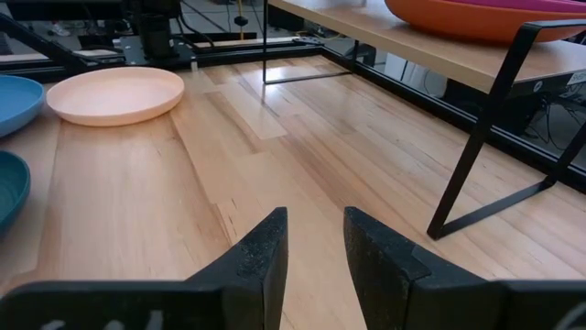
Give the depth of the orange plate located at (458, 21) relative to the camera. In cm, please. 23.8cm
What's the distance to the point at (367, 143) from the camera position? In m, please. 0.409m
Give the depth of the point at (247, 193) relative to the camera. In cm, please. 30.9cm
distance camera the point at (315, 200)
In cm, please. 30.7cm
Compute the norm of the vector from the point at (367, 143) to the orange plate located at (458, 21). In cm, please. 19.4cm
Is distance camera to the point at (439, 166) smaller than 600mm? yep
